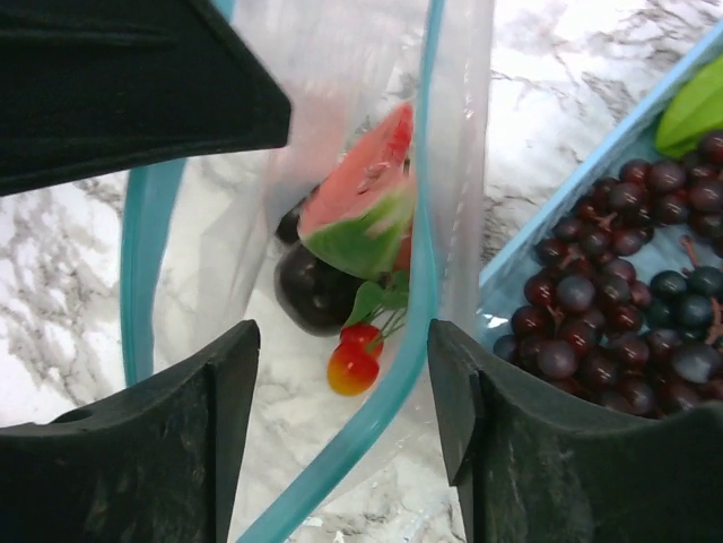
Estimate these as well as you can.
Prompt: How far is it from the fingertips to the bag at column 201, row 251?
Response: Roughly 0.246 metres.

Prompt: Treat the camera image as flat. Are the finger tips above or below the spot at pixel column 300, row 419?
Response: Above.

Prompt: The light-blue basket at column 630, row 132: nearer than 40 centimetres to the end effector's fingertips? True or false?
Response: True

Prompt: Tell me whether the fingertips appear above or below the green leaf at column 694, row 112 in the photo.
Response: Below.

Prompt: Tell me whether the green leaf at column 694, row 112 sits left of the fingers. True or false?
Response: False

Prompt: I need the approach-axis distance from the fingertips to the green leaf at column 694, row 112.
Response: About 0.154 metres.

